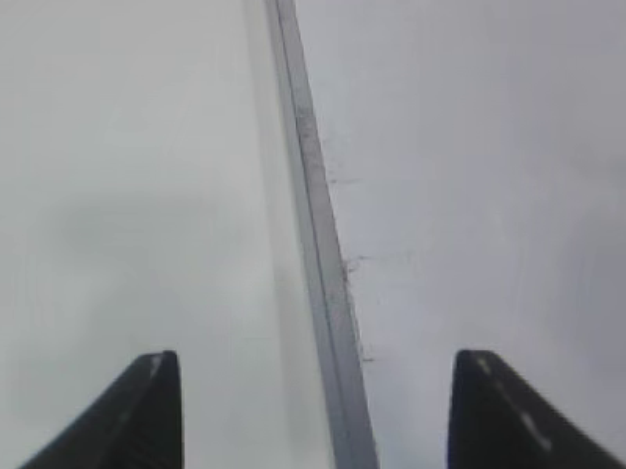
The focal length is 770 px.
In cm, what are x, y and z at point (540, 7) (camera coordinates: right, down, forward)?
(13.6, -13.7, 46.1)

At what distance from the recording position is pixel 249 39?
1.508 feet

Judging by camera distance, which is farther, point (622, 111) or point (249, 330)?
point (622, 111)

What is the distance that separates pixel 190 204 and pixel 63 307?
7.9 centimetres

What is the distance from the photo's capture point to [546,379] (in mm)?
320

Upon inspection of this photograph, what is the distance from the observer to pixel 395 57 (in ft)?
1.451

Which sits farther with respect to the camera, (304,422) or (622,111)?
(622,111)

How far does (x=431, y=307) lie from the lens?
1.126 feet

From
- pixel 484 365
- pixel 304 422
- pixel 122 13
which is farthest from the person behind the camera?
pixel 122 13

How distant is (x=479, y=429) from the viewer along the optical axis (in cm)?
10.3

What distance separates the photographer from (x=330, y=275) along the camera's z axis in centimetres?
35.6

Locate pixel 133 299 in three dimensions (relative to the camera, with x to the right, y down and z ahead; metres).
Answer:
(-0.083, 0.030, 0.355)

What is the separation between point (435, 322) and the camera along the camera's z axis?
339mm

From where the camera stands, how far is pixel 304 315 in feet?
1.131

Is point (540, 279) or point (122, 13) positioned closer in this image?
point (540, 279)

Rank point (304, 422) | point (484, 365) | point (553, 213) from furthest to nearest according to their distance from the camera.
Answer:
point (553, 213), point (304, 422), point (484, 365)

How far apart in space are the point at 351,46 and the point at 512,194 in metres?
0.138

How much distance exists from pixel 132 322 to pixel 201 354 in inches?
1.45

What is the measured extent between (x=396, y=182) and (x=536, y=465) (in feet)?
1.004

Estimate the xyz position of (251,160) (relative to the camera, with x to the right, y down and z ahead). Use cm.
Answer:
(-3.2, -3.9, 40.2)

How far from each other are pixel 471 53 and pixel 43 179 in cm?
24.7

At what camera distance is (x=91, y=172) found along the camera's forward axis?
0.402 m

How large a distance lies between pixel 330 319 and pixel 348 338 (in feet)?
0.039
